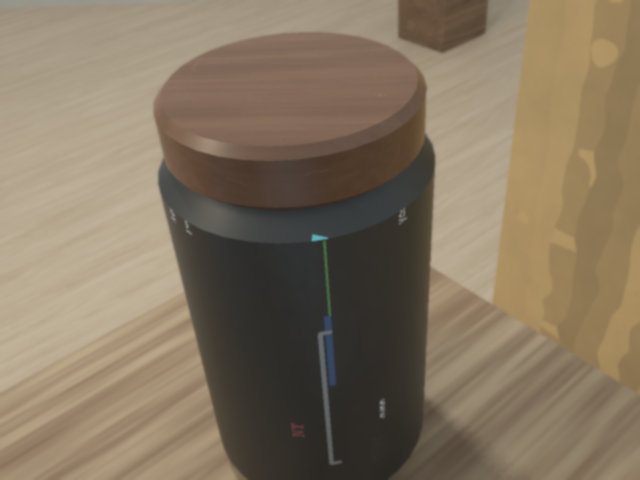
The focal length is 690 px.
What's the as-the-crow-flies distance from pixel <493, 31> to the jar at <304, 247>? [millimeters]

roughly 2887 mm

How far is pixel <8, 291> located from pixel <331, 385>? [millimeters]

roughly 1727 mm

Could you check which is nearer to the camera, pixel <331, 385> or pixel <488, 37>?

pixel <331, 385>

